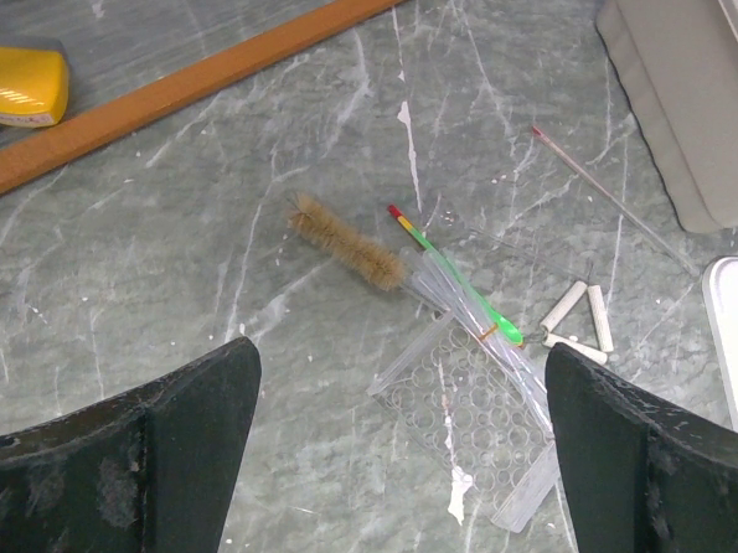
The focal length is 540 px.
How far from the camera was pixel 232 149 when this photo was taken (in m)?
0.399

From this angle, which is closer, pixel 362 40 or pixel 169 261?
pixel 169 261

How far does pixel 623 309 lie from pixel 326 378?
0.256m

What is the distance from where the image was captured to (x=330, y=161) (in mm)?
413

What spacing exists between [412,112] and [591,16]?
242mm

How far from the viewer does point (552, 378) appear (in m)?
0.136

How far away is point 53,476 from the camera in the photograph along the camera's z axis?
0.070m

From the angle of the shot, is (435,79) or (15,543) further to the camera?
(435,79)

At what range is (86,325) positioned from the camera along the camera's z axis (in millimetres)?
346

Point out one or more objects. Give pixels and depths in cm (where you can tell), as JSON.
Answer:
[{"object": "white triangle", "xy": [579, 324], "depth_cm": 42.1}, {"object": "thin rod", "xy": [617, 202], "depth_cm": 46.4}, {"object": "clear plastic tube rack", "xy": [469, 409]}, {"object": "bristle brush", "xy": [347, 242], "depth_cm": 39.5}]

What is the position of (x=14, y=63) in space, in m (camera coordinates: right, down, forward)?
(-0.209, -0.126, 0.341)

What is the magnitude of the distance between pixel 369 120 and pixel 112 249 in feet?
0.684

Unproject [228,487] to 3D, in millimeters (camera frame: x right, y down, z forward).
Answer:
(-33, 51, 131)

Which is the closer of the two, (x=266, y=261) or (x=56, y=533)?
(x=56, y=533)

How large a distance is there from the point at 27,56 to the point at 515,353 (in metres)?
0.374

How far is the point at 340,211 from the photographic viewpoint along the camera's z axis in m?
0.403

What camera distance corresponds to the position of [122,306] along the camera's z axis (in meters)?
0.354

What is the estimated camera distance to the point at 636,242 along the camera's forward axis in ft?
1.498
